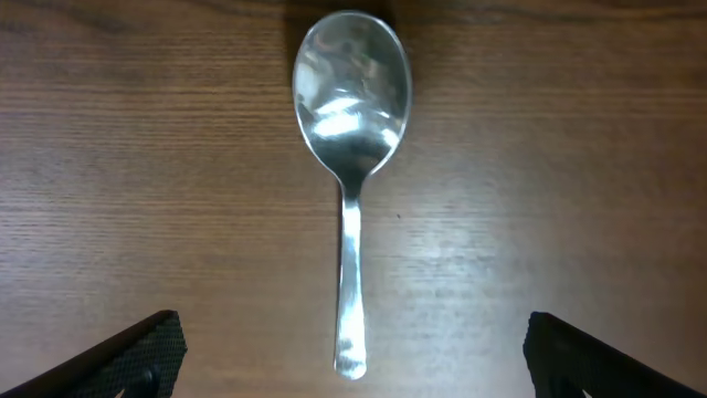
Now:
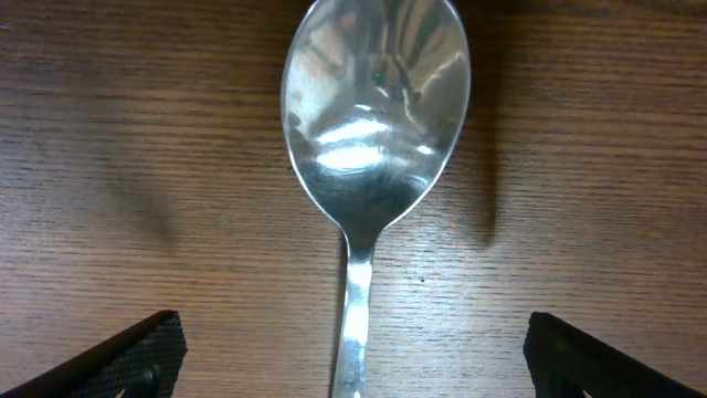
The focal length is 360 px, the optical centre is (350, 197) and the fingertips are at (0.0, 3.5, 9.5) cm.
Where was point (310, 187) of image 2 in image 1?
[313, 148]
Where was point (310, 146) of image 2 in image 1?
[312, 116]
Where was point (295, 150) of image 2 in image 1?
[302, 120]
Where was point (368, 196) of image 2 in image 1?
[352, 152]
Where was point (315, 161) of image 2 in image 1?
[316, 127]
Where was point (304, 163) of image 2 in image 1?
[309, 128]
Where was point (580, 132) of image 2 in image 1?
[499, 102]
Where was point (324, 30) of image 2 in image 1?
[313, 52]
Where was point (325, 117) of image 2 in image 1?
[321, 97]
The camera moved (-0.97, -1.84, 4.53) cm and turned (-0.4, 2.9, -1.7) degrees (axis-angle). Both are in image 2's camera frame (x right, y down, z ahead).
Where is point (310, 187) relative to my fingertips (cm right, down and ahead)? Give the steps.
In image 1: (313, 148)
Lens distortion: small
With the camera's turn undone = (313, 148) rotated by (0.4, -2.9, 1.7) degrees = (296, 144)
Shift in y = 144 − 187 = -43 px
Pixels from centre = 144 − 197 = -53 px
Depth = (focal length × move down − pixels from centre × move ahead) ÷ shift = (360 × (-1.84) − (-53) × 4.53) ÷ (-43) = (-662.4 − (-240.09)) ÷ (-43) = -422.31 ÷ (-43) = 9.8 cm
Right of the camera = (x − centre x) × depth ÷ focal length = (310 − 350) × 9.8 ÷ 360 = -1.1 cm
Down from the camera = (y − centre y) × depth ÷ focal length = (187 − 197) × 9.8 ÷ 360 = -0.3 cm
From the fingertips = (right, down, depth) − fingertips = (-1.1, -0.3, 9.8) − (0.0, 3.5, 9.5) = (-1.1, -3.8, 0.3) cm
Is that point where the fingertips would close? no
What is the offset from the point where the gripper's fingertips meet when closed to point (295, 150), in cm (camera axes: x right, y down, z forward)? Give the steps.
In image 1: (302, 120)
Lens distortion: small
With the camera's turn undone = (302, 120) rotated by (0.4, -2.9, 1.7) degrees = (286, 115)
Shift in y = 115 − 150 = -35 px
Pixels from centre = 115 − 197 = -82 px
Depth = (focal length × move down − pixels from centre × move ahead) ÷ shift = (360 × (-1.84) − (-82) × 4.53) ÷ (-35) = (-662.4 − (-371.46)) ÷ (-35) = -290.94 ÷ (-35) = 8.3 cm
Right of the camera = (x − centre x) × depth ÷ focal length = (295 − 350) × 8.3 ÷ 360 = -1.3 cm
Down from the camera = (y − centre y) × depth ÷ focal length = (150 − 197) × 8.3 ÷ 360 = -1.1 cm
From the fingertips = (right, down, depth) − fingertips = (-1.3, -1.1, 8.3) − (0.0, 3.5, 9.5) = (-1.3, -4.6, -1.2) cm
Is that point where the fingertips would close? no
